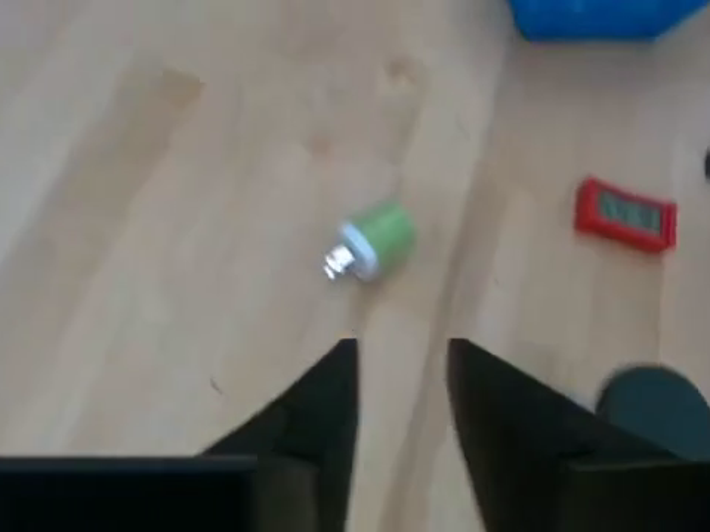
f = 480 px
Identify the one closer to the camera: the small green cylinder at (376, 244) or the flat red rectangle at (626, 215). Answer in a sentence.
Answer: Of the small green cylinder at (376, 244) and the flat red rectangle at (626, 215), the one in front from the camera's view is the small green cylinder.
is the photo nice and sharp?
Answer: no, it's fairly blurry and lacks fine detail.
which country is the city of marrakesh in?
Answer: marrakesh is in morocco.
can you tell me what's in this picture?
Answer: a black gripper is over a wooden surface with a small green cylinder with a shiny metal tip, a red gadget with a grey display, a dark round object and part of something blue.
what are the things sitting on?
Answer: a light wooden surface
